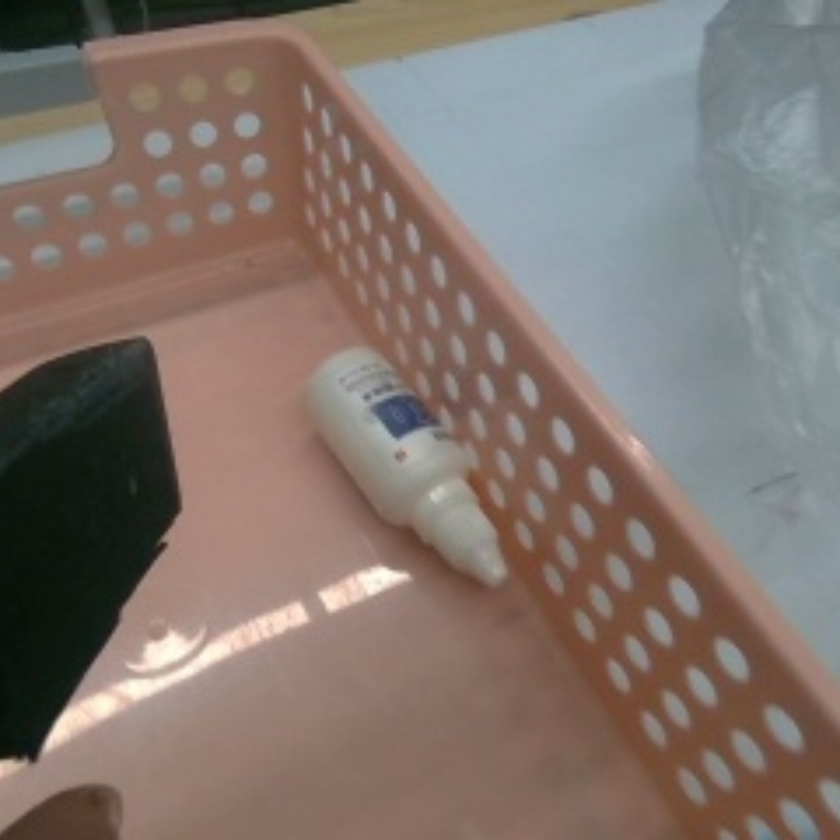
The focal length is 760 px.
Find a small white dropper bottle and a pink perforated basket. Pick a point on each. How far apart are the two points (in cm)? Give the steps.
Small white dropper bottle: at (393, 446), depth ~ 21.4 cm
Pink perforated basket: at (334, 694), depth ~ 20.1 cm
Gap in the image plane ~ 6.7 cm
Depth gap = 21.4 - 20.1 = 1.3 cm
Distance = sqrt(gap in the image plane**2 + depth gap**2) = sqrt(6.7**2 + 1.3**2) = 6.8 cm
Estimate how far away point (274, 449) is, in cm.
24.4
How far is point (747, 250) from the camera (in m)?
0.236
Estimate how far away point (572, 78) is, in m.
0.397
